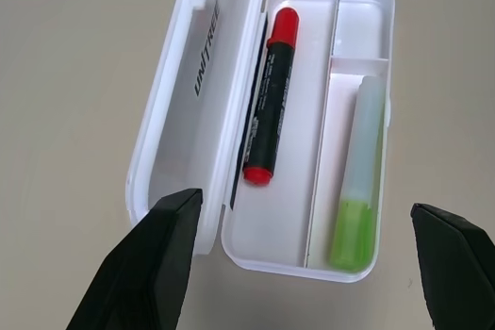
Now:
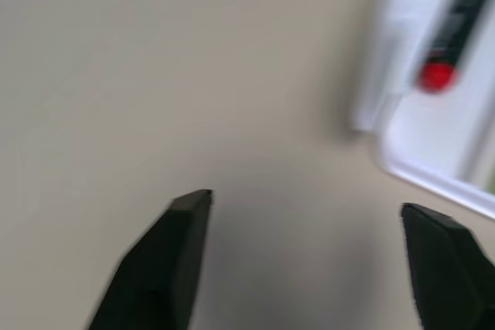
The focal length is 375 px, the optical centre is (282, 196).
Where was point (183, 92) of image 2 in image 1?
[56, 249]
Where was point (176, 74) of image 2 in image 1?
[47, 233]
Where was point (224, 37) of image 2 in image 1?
[81, 187]
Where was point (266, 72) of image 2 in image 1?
[123, 210]
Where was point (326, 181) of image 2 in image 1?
[196, 293]
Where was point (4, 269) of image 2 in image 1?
out of view
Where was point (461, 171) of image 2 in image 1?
[301, 250]
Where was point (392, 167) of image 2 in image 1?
[245, 265]
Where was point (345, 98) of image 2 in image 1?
hidden
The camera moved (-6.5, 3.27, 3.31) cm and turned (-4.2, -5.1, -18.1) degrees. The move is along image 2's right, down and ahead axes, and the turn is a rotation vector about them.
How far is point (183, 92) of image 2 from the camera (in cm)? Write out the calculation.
In image 1: (56, 249)
Lens distortion: small
Corrected for the turn = (56, 249) rotated by (4.2, 5.1, 18.1) degrees = (98, 156)
Disparity in x = 98 - 183 = -85 px
Pixels from centre = 98 - 282 = -184 px
Depth = (focal length × move right - pixels from centre × move ahead) / disparity = (375 × (-6.5) - (-184) × 3.31) / (-85) = (-2437.5 - (-609.04)) / (-85) = -1828.46 / (-85) = 21.5 cm
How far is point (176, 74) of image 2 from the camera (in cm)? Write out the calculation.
In image 1: (47, 233)
Lens distortion: small
Corrected for the turn = (47, 233) rotated by (4.2, 5.1, 18.1) degrees = (95, 139)
Disparity in x = 95 - 176 = -81 px
Pixels from centre = 95 - 282 = -187 px
Depth = (focal length × move right - pixels from centre × move ahead) / disparity = (375 × (-6.5) - (-187) × 3.31) / (-81) = (-2437.5 - (-618.97)) / (-81) = -1818.53 / (-81) = 22.5 cm
